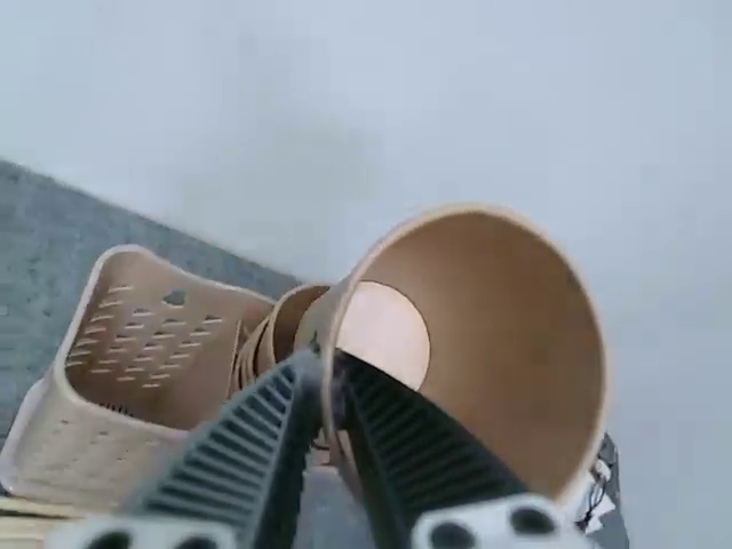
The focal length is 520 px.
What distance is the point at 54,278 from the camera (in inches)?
14.22

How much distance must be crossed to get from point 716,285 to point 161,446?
1.944 feet

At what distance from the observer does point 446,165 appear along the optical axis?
41.4cm

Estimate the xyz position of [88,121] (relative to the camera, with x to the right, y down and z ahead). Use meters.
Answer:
(-0.194, -0.109, 0.366)

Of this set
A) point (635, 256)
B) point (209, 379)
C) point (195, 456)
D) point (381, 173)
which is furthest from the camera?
point (635, 256)

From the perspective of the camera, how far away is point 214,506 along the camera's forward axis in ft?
0.267

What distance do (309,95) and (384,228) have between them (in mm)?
149

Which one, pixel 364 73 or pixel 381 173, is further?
pixel 381 173

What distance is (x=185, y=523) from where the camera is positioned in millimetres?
75

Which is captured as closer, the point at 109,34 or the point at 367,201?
the point at 109,34

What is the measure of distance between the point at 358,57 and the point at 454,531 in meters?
0.319

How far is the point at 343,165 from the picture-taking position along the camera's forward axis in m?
0.409

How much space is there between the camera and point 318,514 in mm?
397

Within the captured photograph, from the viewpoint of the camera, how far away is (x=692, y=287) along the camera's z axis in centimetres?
57.3

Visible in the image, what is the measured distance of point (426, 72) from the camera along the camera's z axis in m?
0.348

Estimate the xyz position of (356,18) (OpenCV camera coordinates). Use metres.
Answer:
(-0.004, -0.157, 0.316)

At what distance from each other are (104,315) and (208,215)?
18.8cm

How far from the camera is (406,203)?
446mm

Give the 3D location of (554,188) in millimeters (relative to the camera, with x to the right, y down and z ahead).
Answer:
(162, -74, 440)

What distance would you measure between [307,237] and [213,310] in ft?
0.701

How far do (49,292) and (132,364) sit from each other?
0.096 m

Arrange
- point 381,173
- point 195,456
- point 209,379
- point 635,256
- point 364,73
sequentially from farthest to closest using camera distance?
1. point 635,256
2. point 381,173
3. point 364,73
4. point 209,379
5. point 195,456

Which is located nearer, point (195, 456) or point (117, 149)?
point (195, 456)
